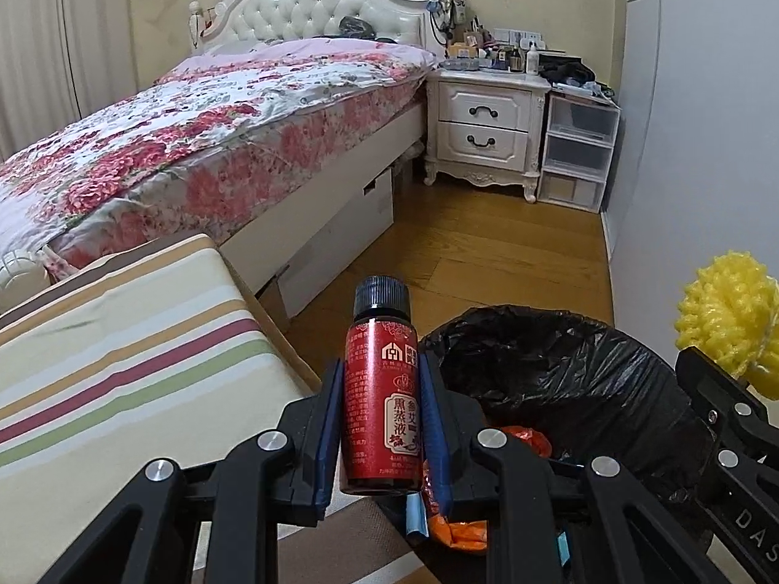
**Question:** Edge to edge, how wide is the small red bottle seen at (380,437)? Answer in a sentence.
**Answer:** Width-wise, the small red bottle seen at (380,437) comes in at 2.1 centimeters.

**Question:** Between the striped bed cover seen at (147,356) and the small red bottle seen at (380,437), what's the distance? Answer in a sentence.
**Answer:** The segment joining the striped bed cover seen at (147,356) and the small red bottle seen at (380,437) has a length of 17.2 centimeters.

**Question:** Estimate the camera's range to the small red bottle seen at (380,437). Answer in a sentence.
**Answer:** The small red bottle seen at (380,437) sits 9.2 centimeters from the camera.

